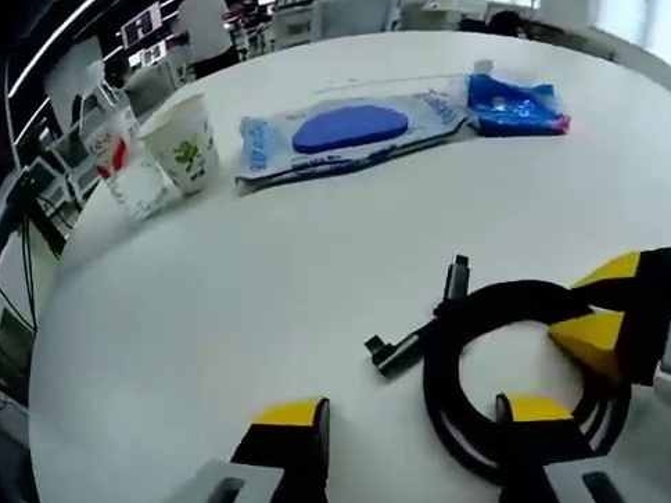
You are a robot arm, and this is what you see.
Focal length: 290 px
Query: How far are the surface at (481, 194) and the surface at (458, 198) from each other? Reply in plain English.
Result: Approximately 0.8 in.
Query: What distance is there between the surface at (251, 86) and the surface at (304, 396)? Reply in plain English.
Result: Roughly 22.2 in in a straight line.
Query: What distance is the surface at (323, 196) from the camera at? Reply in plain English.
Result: About 8.7 in from the camera.
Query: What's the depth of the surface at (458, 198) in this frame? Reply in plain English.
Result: The camera is 7.6 in from the surface at (458, 198).
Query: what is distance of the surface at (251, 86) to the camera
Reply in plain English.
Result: It's roughly 19.7 in from the lens.
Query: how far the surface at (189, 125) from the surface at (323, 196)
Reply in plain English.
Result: Estimated: 5.6 in.
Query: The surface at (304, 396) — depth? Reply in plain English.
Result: I'd say 5.1 in.
